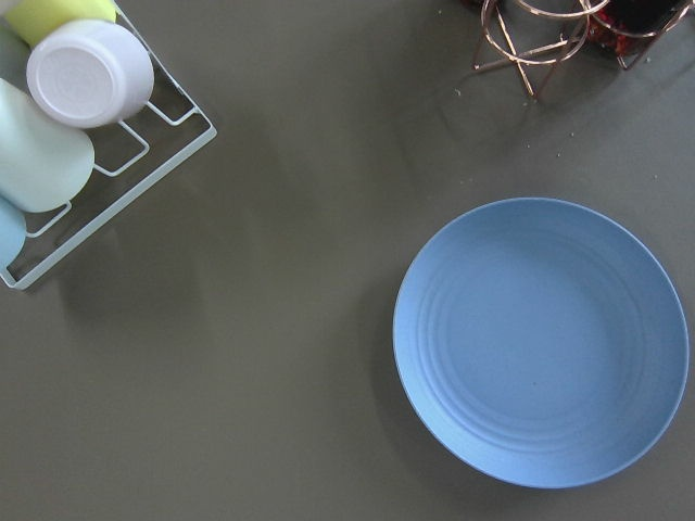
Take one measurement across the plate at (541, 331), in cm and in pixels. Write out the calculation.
Real span ≈ 22.0 cm
Edges: (541, 199), (541, 486)
Span in the image = 486 − 199 = 287 px
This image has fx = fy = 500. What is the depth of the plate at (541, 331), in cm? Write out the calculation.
Distance from the camera = focal length × real span ÷ span in the image = 500 × 22.0 ÷ 287 = 38.3 cm
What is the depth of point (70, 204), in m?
0.445
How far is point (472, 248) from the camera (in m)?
0.419
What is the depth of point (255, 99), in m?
0.460
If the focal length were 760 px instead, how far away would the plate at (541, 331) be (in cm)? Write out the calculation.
Distance from the camera = focal length × real span ÷ span in the image = 760 × 22.0 ÷ 287 = 58.3 cm
